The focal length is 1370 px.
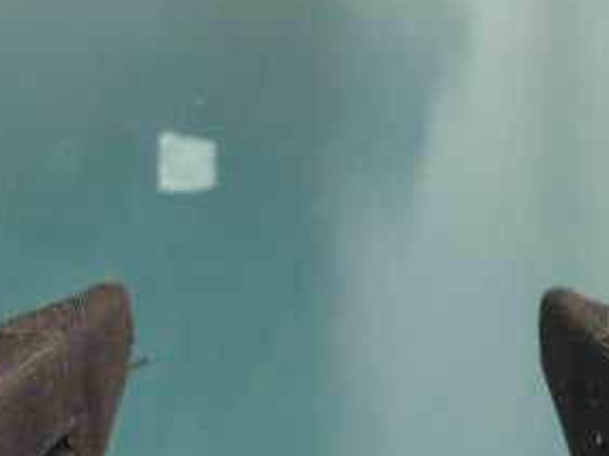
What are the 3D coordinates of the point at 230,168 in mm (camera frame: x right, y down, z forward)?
(-15, -12, 270)

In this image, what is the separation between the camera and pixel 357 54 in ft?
0.927

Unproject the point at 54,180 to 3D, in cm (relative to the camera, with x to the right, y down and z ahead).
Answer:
(-4.8, -0.9, 26.7)

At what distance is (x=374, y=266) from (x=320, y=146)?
2.8 cm

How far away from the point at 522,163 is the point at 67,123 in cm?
9.1

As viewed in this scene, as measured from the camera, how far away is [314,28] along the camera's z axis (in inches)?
11.19

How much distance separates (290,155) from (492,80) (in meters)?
0.046

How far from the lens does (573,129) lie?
279mm

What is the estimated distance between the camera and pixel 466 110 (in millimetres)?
279

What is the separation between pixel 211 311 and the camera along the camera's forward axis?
257mm

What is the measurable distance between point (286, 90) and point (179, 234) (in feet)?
0.126

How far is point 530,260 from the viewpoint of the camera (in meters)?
0.266

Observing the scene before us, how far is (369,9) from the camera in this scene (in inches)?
11.30

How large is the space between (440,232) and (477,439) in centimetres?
4.2

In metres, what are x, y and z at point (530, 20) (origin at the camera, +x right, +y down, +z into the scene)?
(0.048, -0.044, 0.288)

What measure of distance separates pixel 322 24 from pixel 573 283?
7.5cm

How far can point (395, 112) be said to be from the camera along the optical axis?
278mm

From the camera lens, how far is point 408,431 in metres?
0.250
